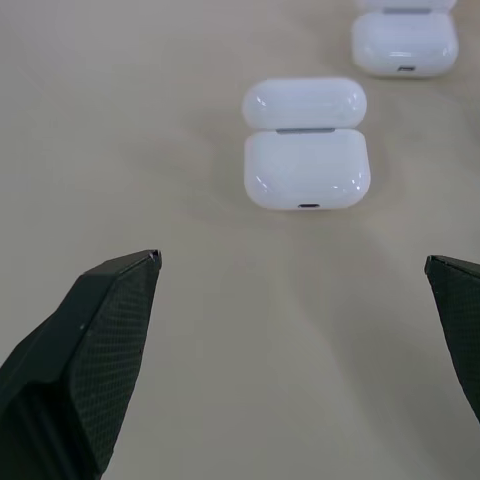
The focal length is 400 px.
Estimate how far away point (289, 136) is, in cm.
17.3
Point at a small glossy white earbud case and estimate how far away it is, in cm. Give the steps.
Pixel: (308, 160)
Endpoints: (246, 144), (365, 143)
Size in pixels = sqrt((365 - 246)**2 + (144 - 143)**2) = 119 px
Real size ~ 5.2 cm
Distance = focal length * real size / size in pixels = 400 * 5.2 / 119 = 17.5 cm
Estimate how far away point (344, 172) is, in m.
0.164
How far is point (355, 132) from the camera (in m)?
0.173
